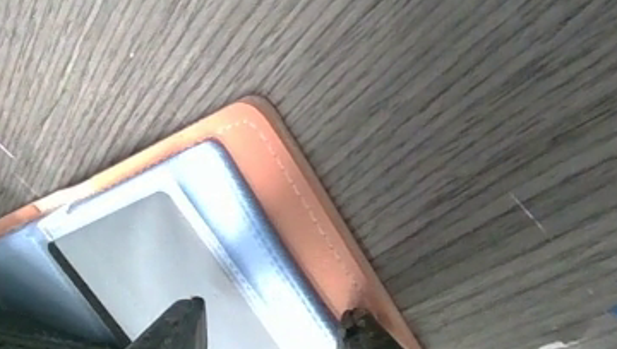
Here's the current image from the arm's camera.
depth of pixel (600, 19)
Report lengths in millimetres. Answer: 93
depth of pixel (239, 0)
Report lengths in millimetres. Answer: 125
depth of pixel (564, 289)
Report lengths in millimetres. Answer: 117
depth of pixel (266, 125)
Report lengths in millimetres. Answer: 134
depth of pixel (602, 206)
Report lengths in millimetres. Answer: 106
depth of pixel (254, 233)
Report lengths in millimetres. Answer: 147
